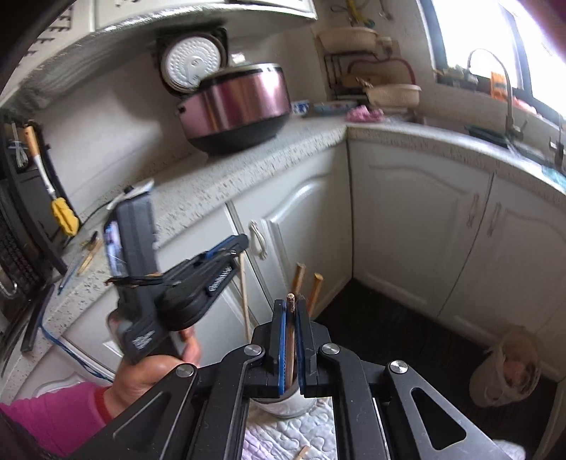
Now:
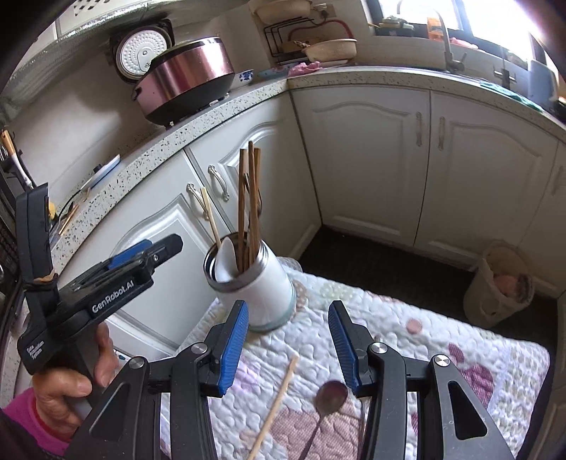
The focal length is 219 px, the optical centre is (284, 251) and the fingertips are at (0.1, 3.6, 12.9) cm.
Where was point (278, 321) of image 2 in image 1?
[296, 413]
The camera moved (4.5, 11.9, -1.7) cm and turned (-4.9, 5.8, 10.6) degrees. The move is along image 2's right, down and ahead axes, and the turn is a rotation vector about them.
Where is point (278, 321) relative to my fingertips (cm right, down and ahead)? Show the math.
Same point in image 1: (296, 413)
Lens distortion: too large to triangulate
Depth: about 31.0 cm
Right of the camera: about -0.9 cm
Down from the camera: about 10.4 cm
From the fingertips = (right, down, depth) - fingertips = (-0.9, 10.4, 31.0) - (0.1, 3.6, 12.9) = (-1.0, 6.8, 18.1) cm
Between the fingers? no
